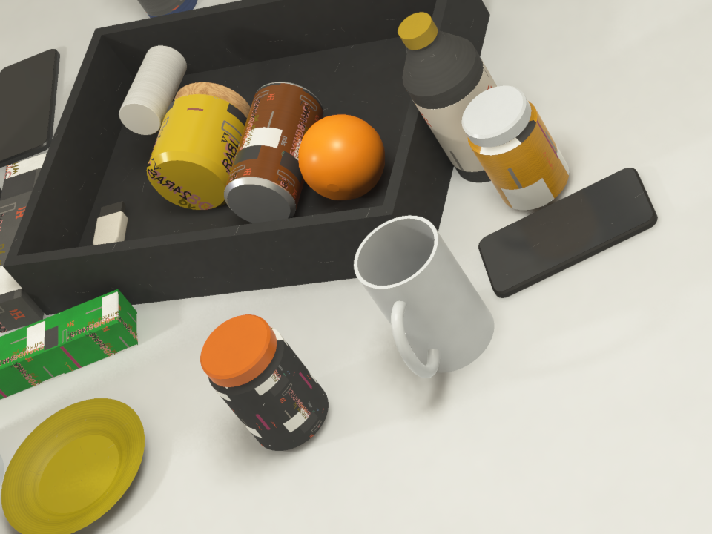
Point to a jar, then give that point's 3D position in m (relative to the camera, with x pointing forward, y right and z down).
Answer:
[515,147], at (1.714, 0.129, -0.097)

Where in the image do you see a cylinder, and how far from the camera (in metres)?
(153, 90), 1.956 metres

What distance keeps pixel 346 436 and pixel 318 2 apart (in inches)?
18.57

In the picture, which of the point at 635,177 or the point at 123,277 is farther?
the point at 123,277

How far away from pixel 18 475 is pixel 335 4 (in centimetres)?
52.7

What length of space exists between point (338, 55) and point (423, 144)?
0.807 ft

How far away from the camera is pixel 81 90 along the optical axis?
204.0 cm

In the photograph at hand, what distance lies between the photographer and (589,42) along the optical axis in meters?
1.873

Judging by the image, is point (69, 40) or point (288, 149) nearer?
point (288, 149)

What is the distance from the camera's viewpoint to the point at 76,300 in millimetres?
1938

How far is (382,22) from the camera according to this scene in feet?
6.499

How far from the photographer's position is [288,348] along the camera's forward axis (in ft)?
5.534

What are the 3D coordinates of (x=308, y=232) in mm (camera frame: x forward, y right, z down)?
(1779, -40, -29)

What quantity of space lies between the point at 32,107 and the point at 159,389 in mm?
462

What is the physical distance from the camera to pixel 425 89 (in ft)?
5.726

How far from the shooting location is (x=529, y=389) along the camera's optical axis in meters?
1.653

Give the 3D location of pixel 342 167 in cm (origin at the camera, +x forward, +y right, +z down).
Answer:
(182.4, -1.2, -8.6)

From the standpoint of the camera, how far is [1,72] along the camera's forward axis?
2.242 metres

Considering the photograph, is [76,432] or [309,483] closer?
[309,483]
